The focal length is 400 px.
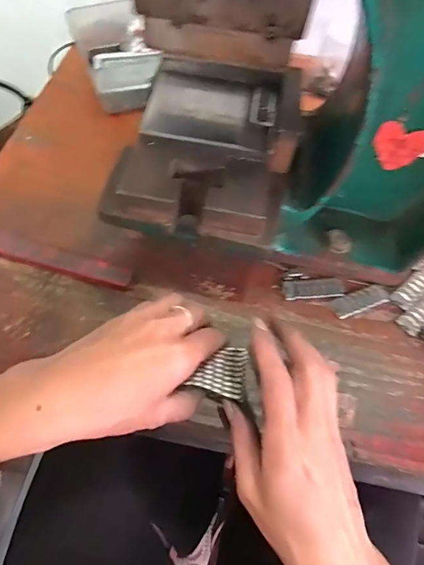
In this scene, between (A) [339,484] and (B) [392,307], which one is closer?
(A) [339,484]

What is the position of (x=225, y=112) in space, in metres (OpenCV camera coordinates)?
(0.010, -0.131, 0.298)

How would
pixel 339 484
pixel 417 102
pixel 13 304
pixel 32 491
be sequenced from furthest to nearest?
1. pixel 32 491
2. pixel 13 304
3. pixel 417 102
4. pixel 339 484

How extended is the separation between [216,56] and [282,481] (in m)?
0.267

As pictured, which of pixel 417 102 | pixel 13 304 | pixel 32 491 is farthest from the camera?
pixel 32 491

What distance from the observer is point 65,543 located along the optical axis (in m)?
0.451

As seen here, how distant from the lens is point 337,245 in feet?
1.181

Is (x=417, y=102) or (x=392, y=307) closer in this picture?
(x=417, y=102)

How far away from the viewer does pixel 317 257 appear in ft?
1.192

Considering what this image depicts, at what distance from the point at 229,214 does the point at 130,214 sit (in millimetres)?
73

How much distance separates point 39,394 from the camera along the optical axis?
0.219 metres

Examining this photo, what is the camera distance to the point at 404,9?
22.2 centimetres

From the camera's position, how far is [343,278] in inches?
14.38

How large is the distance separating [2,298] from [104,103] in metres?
0.240

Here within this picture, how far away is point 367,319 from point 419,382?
6.0cm

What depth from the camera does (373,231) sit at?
0.381 metres

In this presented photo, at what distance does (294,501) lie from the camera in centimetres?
23.6

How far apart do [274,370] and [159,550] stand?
13.39 inches

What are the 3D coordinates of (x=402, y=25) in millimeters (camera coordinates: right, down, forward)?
(112, -153, 229)

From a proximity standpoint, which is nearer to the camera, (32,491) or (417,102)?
(417,102)

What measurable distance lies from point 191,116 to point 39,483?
1.418 ft

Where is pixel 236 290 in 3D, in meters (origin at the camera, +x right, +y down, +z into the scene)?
(0.021, 0.006, 0.357)

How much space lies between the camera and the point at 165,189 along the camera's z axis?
27.8cm
